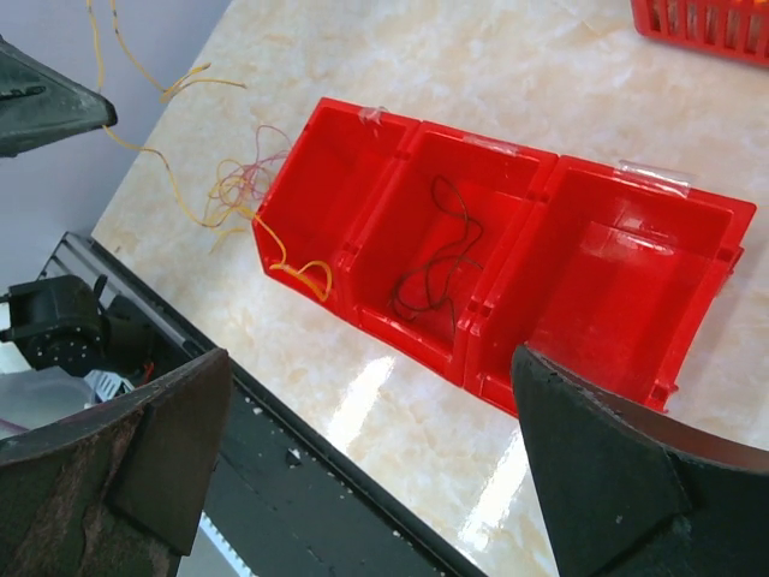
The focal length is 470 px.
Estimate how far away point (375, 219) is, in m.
0.381
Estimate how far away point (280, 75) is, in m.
0.617
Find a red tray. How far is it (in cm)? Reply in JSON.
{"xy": [594, 267], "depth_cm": 36.9}
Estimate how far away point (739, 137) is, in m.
0.352
